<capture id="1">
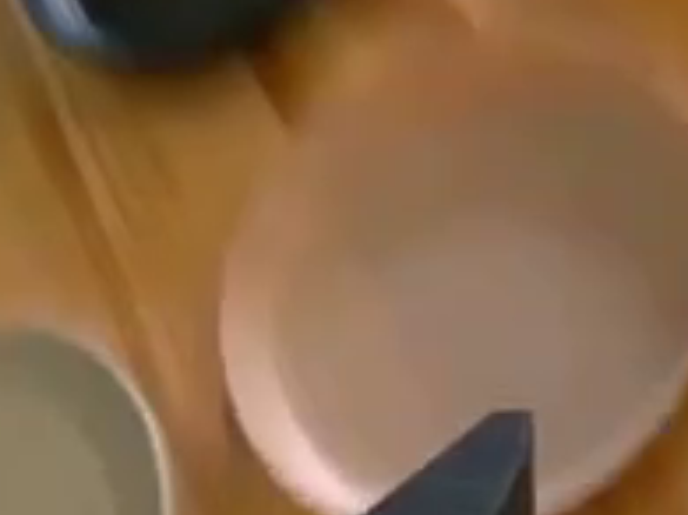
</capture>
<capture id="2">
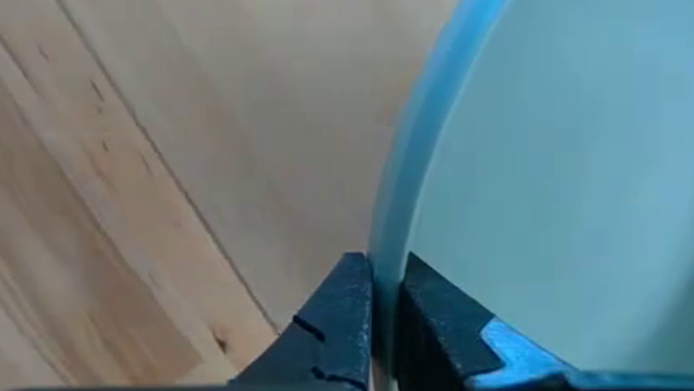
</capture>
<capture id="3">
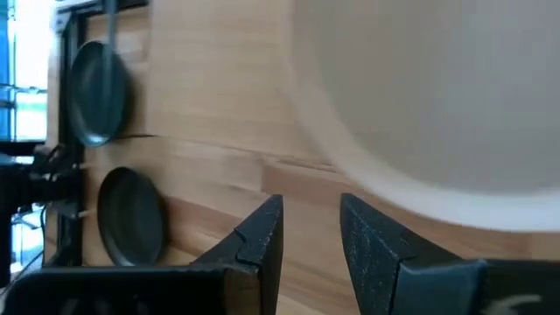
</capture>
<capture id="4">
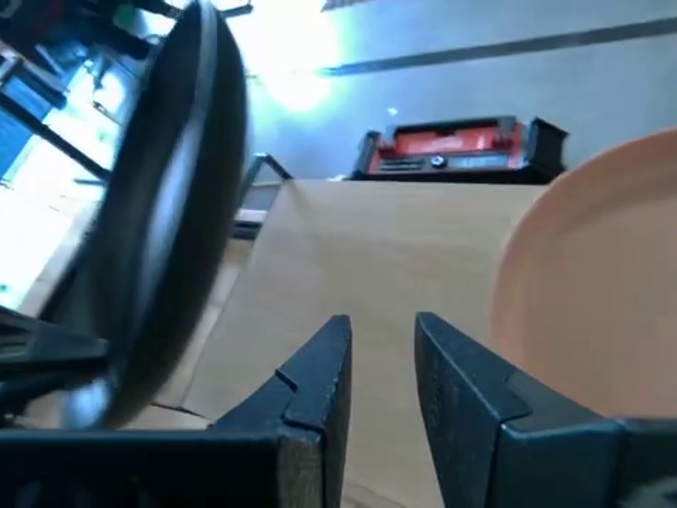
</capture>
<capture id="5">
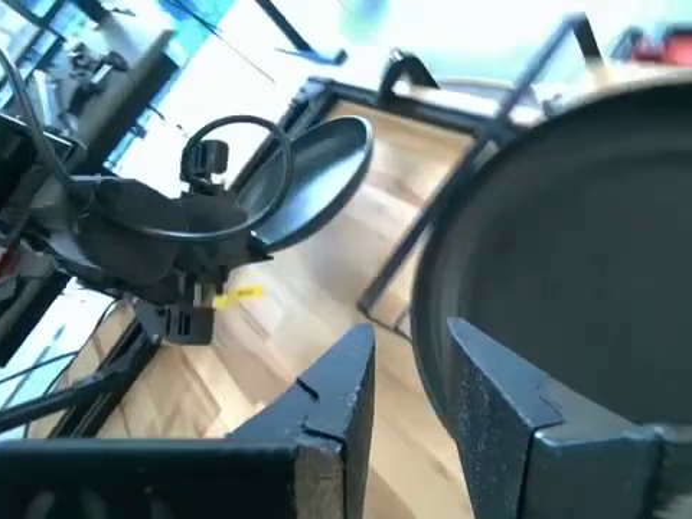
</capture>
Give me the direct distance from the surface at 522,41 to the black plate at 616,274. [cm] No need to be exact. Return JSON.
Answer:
{"value_cm": 183}
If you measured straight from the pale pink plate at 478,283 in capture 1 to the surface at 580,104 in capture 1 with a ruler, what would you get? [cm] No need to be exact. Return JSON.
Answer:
{"value_cm": 8}
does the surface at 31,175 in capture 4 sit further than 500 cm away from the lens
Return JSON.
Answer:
{"value": false}
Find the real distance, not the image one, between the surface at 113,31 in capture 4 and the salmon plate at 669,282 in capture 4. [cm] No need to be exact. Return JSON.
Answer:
{"value_cm": 352}
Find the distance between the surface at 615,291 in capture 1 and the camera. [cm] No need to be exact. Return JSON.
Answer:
{"value_cm": 38}
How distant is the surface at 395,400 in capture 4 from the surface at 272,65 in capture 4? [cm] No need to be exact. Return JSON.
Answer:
{"value_cm": 258}
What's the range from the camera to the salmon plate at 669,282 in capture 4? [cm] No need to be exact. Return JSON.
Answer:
{"value_cm": 22}
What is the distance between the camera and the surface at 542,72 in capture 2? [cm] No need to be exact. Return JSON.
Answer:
{"value_cm": 12}
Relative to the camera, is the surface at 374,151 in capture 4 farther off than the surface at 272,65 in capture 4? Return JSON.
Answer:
{"value": false}
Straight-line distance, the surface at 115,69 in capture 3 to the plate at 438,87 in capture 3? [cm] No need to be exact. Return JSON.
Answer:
{"value_cm": 56}
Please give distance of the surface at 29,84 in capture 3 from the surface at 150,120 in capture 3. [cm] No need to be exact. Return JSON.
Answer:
{"value_cm": 330}
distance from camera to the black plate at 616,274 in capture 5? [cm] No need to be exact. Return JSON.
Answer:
{"value_cm": 21}
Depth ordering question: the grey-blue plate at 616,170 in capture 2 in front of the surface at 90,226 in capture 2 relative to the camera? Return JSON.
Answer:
{"value": true}
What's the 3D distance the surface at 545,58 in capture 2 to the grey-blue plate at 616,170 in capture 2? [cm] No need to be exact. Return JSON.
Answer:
{"value_cm": 5}
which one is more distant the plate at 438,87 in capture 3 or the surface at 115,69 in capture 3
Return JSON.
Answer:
{"value": "surface at 115,69 in capture 3"}
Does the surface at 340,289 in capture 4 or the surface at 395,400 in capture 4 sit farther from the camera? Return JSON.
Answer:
{"value": "surface at 340,289 in capture 4"}
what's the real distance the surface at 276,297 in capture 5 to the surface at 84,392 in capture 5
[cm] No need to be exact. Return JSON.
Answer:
{"value_cm": 30}
